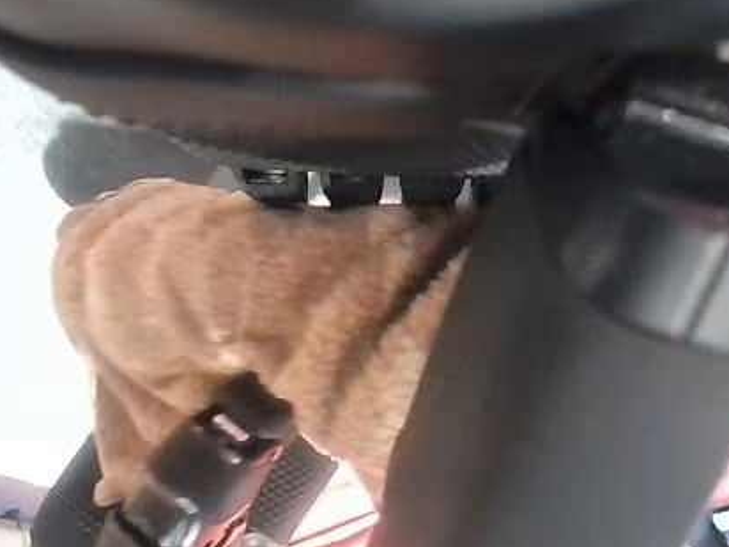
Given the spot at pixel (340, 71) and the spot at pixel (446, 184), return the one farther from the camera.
The spot at pixel (446, 184)
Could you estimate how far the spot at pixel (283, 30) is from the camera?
About 1.9 in
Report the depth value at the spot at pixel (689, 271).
About 1.9 in
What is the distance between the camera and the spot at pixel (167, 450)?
About 5.1 in
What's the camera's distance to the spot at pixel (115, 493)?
About 6.0 in
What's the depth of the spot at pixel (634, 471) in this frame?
About 2.2 in
